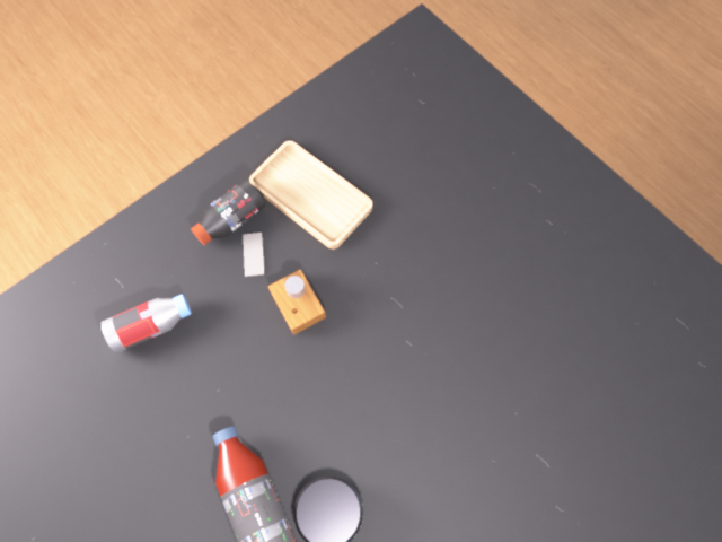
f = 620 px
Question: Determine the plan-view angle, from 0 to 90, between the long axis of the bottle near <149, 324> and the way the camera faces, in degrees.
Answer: 65

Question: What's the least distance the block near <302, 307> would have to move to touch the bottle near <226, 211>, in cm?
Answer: 10.2

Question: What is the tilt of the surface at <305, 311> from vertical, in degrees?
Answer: 90

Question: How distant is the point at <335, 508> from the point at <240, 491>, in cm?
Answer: 11.6

